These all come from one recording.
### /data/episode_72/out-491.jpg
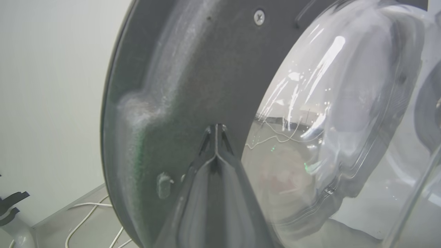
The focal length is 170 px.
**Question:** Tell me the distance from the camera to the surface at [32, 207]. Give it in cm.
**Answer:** Somewhere near 56.8 cm.

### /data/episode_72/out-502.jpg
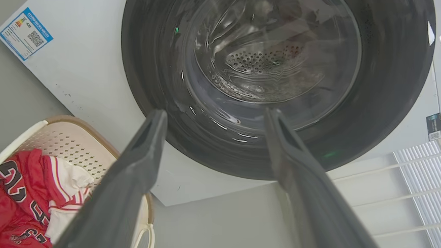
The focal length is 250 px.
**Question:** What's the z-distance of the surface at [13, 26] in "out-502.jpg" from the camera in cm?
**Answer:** It's roughly 46.1 cm from the lens.

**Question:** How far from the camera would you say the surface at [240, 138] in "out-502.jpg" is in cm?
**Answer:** Its depth is about 51.9 cm.

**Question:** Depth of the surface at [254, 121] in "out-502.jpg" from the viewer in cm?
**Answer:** I'd say 53.8 cm.

